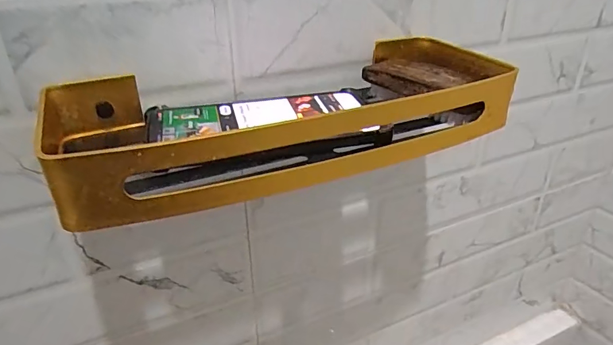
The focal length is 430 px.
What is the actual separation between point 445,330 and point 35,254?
22.87 inches

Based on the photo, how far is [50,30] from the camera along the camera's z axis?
0.914 feet

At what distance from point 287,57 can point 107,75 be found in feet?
0.457

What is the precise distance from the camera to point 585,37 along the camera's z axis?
0.517 m

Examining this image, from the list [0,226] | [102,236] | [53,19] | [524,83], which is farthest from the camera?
[524,83]

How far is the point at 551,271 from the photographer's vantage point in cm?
74.7

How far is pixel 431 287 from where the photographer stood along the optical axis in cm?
60.7

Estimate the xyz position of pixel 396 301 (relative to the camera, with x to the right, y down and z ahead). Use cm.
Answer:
(12.1, 17.4, 58.6)

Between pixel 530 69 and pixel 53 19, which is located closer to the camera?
pixel 53 19

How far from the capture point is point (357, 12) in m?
0.372

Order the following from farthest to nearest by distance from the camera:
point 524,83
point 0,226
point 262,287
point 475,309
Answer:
1. point 475,309
2. point 524,83
3. point 262,287
4. point 0,226

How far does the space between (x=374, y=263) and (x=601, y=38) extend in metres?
0.390

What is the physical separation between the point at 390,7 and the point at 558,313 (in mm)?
700

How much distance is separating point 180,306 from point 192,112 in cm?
20.8

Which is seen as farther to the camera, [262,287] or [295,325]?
[295,325]

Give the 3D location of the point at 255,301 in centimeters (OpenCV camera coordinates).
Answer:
(-5.5, 13.8, 46.7)

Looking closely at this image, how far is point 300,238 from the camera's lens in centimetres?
46.1

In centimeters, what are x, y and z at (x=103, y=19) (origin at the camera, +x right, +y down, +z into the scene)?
(-13.5, -10.1, 28.9)

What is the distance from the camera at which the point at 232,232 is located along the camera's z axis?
0.413 meters

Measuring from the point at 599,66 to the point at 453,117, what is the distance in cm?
35.6

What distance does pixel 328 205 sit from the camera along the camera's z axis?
46.0 centimetres

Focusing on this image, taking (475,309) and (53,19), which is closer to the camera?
(53,19)

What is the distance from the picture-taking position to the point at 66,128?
304 millimetres
